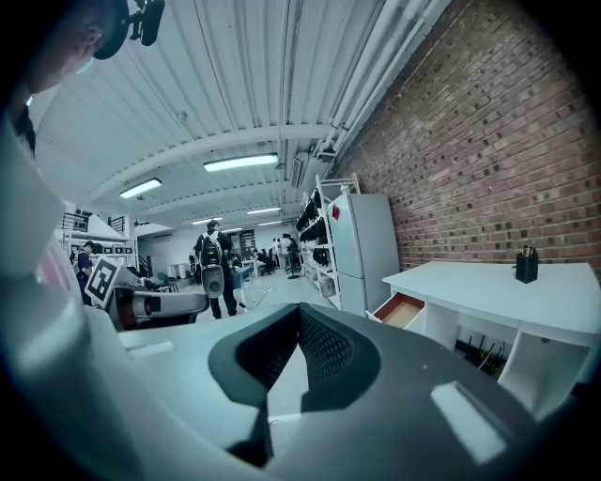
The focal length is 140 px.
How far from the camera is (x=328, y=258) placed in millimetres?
2057

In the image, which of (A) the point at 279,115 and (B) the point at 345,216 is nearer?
(B) the point at 345,216

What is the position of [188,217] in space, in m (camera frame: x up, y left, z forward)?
(0.570, 4.005, 4.240)

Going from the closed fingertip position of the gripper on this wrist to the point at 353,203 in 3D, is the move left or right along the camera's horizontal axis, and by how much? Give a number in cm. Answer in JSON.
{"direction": "right", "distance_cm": 51.9}

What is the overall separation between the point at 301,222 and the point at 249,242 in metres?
2.35

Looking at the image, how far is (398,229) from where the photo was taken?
1.40 meters

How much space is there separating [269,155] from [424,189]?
6.740 feet

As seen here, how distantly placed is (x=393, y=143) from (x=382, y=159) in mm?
248

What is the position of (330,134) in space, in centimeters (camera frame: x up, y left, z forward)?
(137.4, -40.2, 172.0)

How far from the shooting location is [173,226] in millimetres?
3888

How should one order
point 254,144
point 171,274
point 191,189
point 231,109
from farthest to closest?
point 171,274 > point 191,189 > point 254,144 > point 231,109

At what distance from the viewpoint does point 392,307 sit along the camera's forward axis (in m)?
0.88

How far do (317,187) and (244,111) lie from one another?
57.55 inches

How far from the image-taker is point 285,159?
9.188ft

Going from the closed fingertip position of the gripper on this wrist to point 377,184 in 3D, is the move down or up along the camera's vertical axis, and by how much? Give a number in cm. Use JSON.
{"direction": "up", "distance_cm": 67.4}

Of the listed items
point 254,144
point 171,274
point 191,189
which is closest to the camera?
point 254,144

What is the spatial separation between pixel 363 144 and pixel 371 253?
4.931ft

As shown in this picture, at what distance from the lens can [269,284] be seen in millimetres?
4280

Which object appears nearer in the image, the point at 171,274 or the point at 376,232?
the point at 376,232

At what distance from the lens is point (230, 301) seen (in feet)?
6.40

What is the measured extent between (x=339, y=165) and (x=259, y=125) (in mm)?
1592

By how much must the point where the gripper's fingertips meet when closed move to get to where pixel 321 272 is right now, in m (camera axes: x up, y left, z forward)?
(-0.714, -0.405, 2.580)

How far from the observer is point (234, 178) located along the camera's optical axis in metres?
3.11

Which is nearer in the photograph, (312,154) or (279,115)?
(279,115)

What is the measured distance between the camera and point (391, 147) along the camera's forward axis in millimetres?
1256

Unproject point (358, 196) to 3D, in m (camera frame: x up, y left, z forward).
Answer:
(0.370, -0.573, 1.345)

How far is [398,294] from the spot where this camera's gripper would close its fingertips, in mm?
1143
